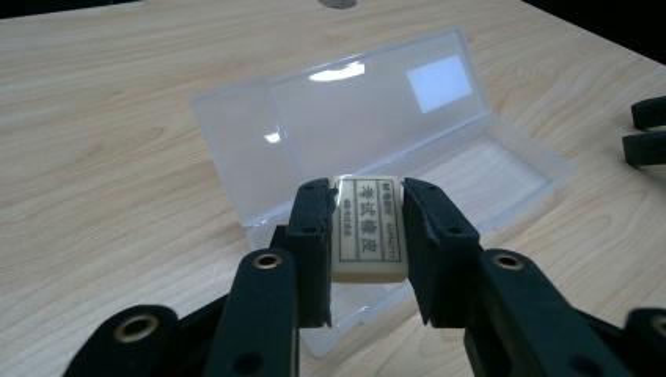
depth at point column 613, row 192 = 24.6 centimetres.
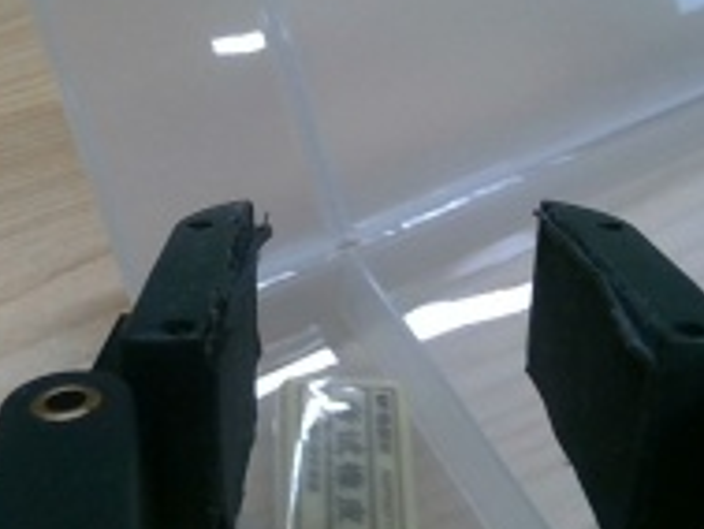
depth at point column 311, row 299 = 16.3 centimetres.
